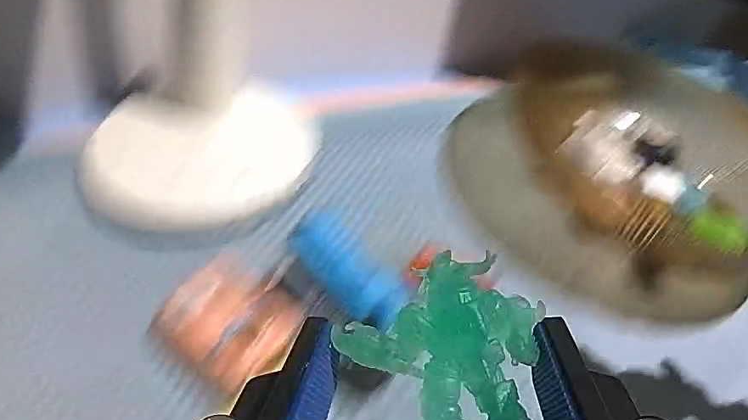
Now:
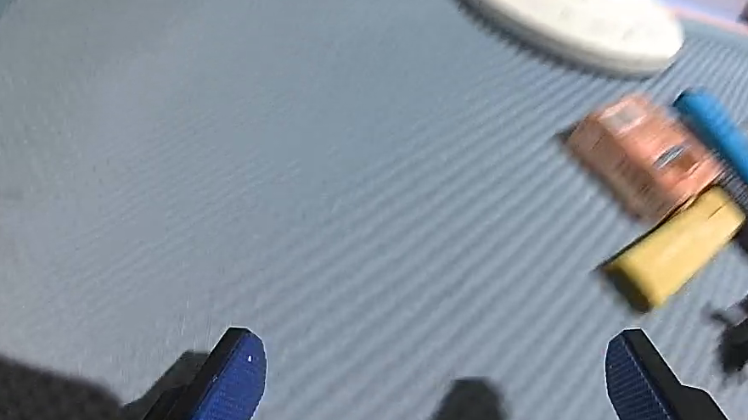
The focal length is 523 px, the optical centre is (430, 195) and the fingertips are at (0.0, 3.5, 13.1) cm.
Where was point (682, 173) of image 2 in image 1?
[239, 352]
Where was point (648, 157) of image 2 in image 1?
[205, 346]
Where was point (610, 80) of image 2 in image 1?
[221, 238]
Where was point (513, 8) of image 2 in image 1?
[121, 191]
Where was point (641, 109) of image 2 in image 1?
[219, 281]
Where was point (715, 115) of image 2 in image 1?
[330, 240]
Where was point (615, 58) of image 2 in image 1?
[222, 212]
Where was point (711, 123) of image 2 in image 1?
[320, 255]
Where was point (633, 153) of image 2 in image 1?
[191, 347]
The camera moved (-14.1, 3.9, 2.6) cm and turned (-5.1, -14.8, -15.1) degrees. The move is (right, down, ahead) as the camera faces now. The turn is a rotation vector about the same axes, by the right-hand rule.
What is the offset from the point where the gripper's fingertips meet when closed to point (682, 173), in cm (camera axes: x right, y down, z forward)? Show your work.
In image 1: (239, 352)
Lens distortion: too large to triangulate
Depth: about 20.0 cm
Right of the camera: about 10.5 cm
Down from the camera: about -0.9 cm
Offset = (right, down, depth) - fingertips = (10.5, -0.9, 20.0) - (0.0, 3.5, 13.1) = (10.5, -4.4, 6.9) cm
Would closing now pinch that exact spot? no
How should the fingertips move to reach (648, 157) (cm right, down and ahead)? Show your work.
In image 1: (205, 346)
Lens distortion: too large to triangulate
Depth: about 20.1 cm
Right of the camera: about 8.9 cm
Down from the camera: about -1.6 cm
Offset = (right, down, depth) - fingertips = (8.9, -1.6, 20.1) - (0.0, 3.5, 13.1) = (8.9, -5.1, 7.0) cm
Would closing now pinch that exact spot? no
